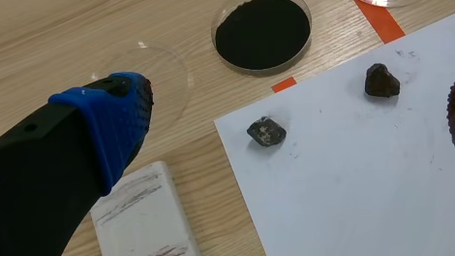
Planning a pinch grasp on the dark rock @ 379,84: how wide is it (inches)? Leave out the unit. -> 0.9
